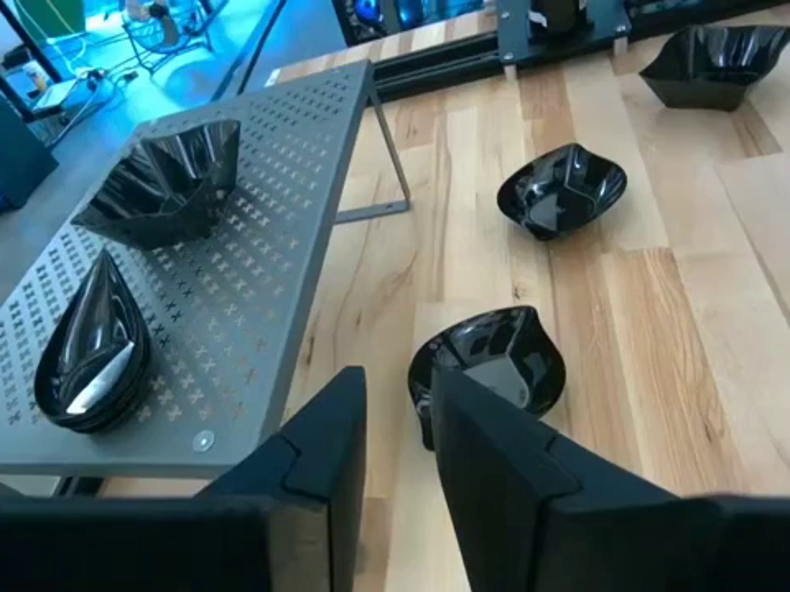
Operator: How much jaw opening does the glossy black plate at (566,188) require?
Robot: Roughly 8.7 centimetres.
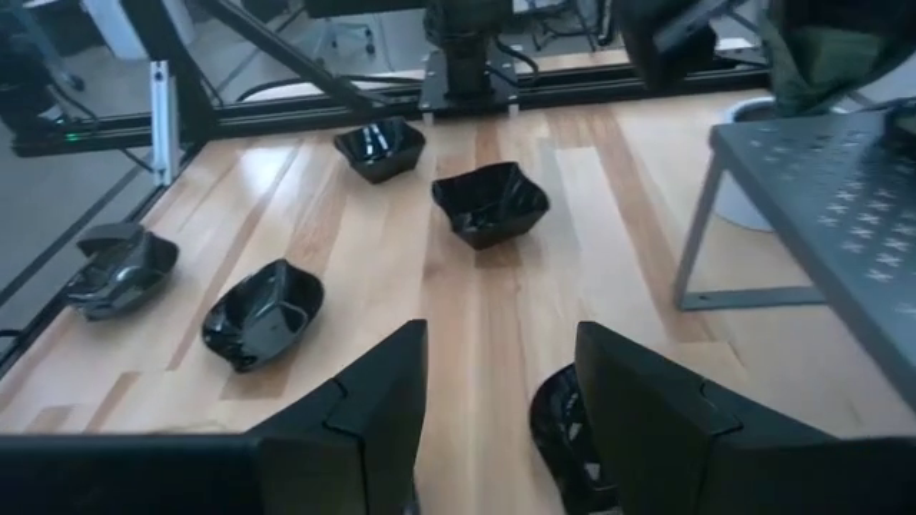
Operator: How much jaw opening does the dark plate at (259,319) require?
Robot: Roughly 8.6 centimetres.
